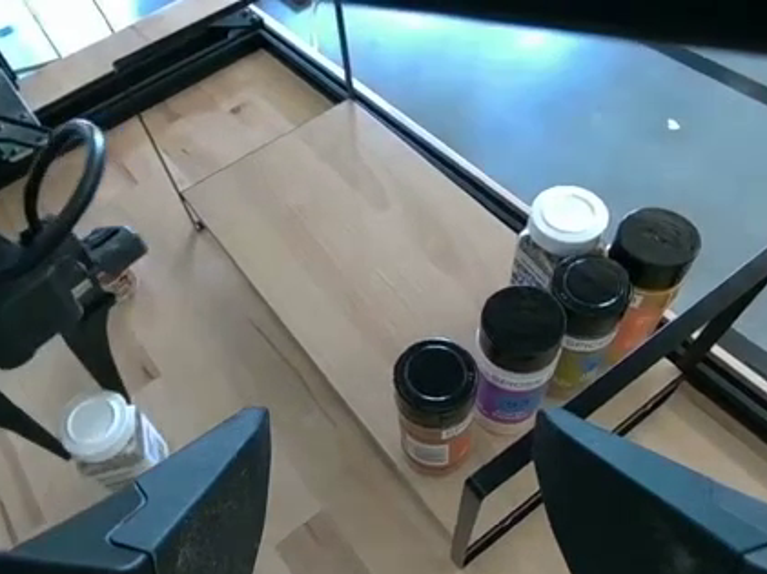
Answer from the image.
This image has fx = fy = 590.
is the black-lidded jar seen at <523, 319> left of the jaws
no

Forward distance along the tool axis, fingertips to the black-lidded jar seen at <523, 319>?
201 millimeters

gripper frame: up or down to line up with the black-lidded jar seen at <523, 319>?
down

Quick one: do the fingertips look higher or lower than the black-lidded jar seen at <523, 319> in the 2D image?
lower

